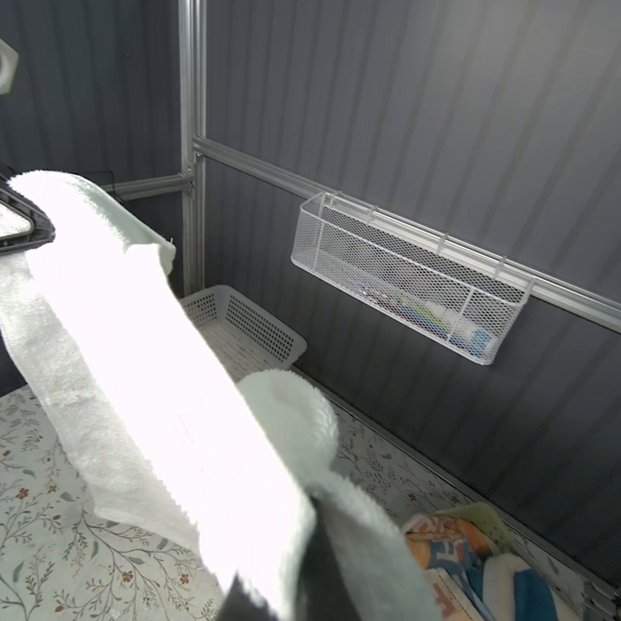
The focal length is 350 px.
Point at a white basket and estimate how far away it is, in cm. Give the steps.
Pixel: (461, 302)
Edge pixels: (301, 210), (512, 323)
Size in pixels = √((512 − 301)² + (323 − 210)²) = 239 px
Actual size ≈ 38.1 cm
Depth = focal length × actual size ÷ size in pixels = 350 × 38.1 ÷ 239 = 55.8 cm
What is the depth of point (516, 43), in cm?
47.6
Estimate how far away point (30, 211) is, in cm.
21.6
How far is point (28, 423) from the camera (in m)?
0.727
